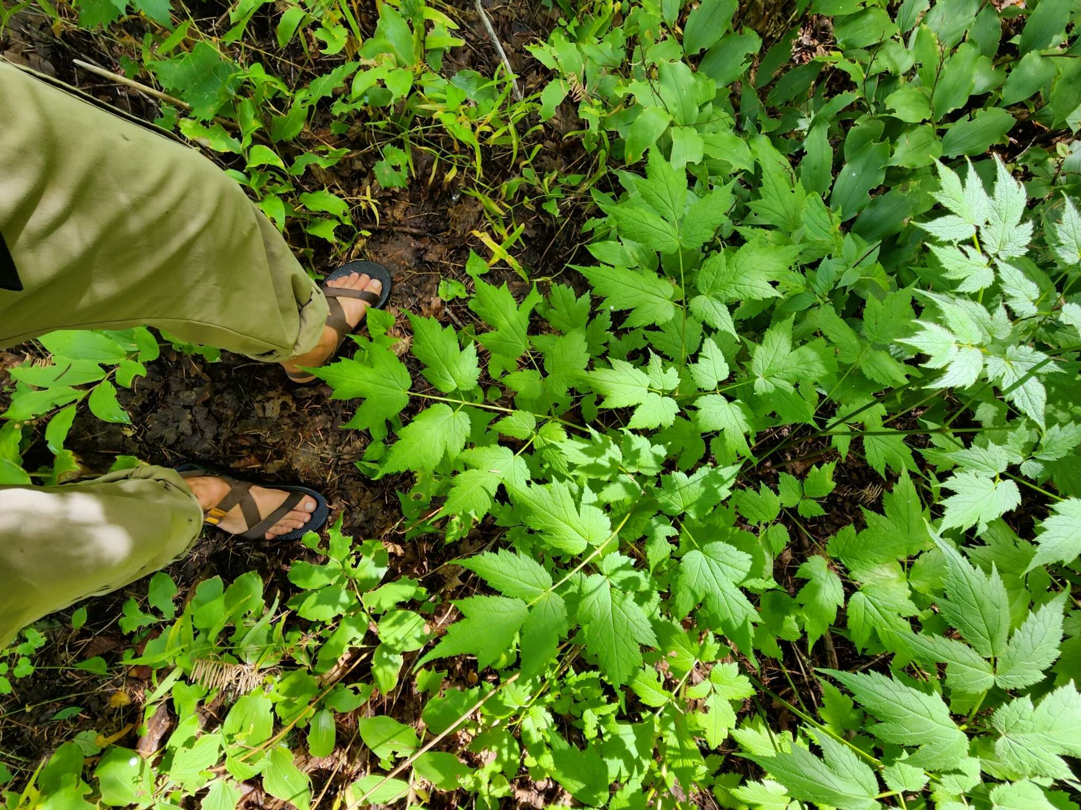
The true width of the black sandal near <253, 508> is 86mm.
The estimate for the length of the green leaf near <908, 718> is 141mm.
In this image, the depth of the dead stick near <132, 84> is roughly 829mm.
